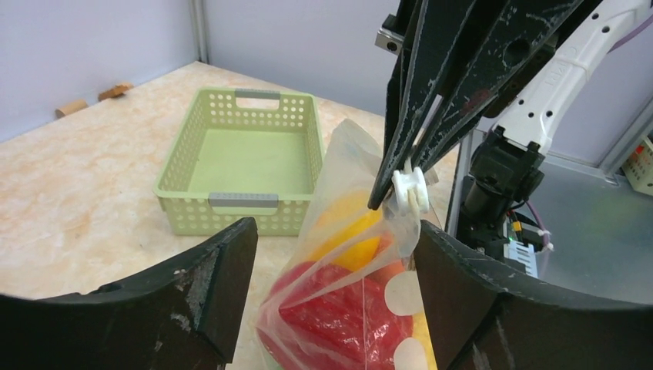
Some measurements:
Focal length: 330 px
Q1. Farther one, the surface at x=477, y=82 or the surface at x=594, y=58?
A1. the surface at x=594, y=58

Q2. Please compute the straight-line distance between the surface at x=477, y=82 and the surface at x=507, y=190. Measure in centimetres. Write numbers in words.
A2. thirty-seven centimetres

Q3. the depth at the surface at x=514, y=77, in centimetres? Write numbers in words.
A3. fifteen centimetres

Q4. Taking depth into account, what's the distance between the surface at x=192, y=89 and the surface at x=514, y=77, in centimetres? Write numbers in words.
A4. seventy-five centimetres

